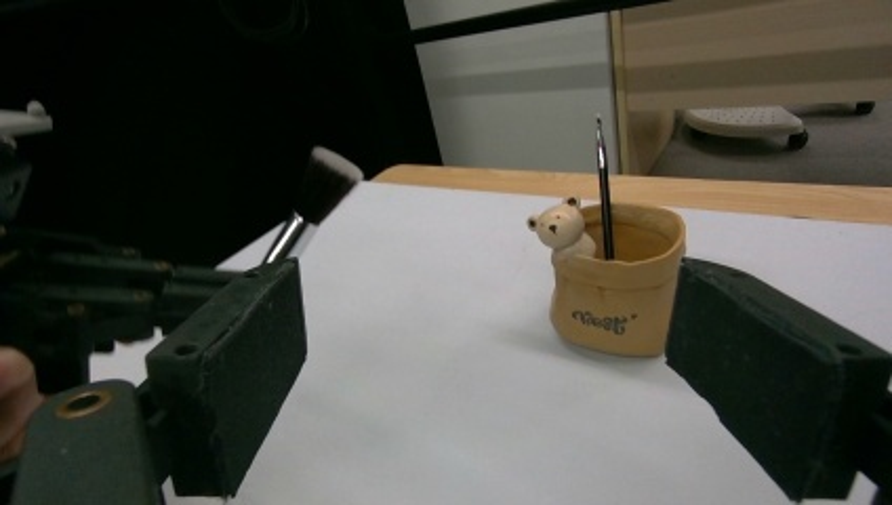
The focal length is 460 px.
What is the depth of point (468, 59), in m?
1.60
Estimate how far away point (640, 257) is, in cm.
30.7
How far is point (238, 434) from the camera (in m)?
0.07
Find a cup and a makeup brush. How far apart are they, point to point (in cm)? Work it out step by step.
Cup: pixel (615, 295), depth ≈ 26.2 cm
Makeup brush: pixel (333, 173), depth ≈ 19.6 cm
Offset across the image ≈ 15.7 cm
Depth offset = 26.2 − 19.6 = 6.6 cm
Straight-line distance = √(offset across the image² + depth offset²) = √(15.7² + 6.6²) = 17.0 cm
